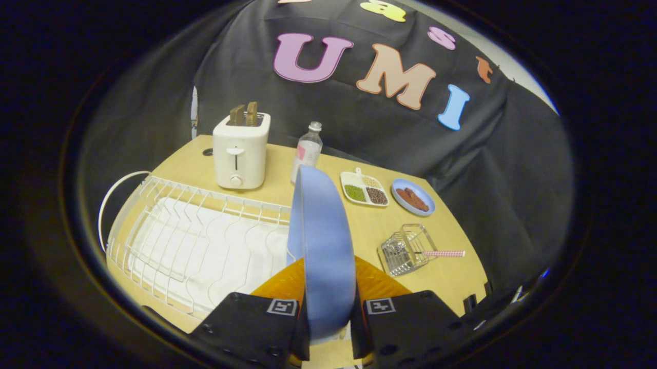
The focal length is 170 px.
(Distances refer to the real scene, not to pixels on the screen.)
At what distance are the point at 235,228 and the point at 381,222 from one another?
1.212 ft

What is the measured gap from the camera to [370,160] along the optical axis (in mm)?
859

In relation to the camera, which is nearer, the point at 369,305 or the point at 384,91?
the point at 369,305

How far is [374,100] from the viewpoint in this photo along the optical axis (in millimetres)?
640

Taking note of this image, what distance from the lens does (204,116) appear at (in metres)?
0.594

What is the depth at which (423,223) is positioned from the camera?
50.7 cm

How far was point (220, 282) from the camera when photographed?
0.187 meters

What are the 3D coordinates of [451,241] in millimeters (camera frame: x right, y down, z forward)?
(429, 204, 461)

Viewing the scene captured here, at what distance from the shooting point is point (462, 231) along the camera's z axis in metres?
0.527

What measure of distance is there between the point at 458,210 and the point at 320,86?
120.4 centimetres

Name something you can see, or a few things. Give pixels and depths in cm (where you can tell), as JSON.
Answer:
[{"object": "white toaster", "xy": [240, 151], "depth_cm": 30.6}, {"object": "small wire basket", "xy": [405, 250]}, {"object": "light blue plate", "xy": [322, 241]}, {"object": "white wire dish rack", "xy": [195, 241]}, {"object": "clear bottle", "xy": [307, 148]}, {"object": "pink checked handle", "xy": [444, 253], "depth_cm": 24.0}]

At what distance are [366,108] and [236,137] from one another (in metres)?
0.603

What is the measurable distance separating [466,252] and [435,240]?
0.569 ft

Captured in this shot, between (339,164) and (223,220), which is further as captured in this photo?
(339,164)

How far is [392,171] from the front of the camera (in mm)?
777

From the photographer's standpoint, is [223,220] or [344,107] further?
[344,107]

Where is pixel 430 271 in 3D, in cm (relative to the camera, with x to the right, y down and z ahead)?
(25.8, 24.2, 33.5)

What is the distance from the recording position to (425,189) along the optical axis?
29.68 inches
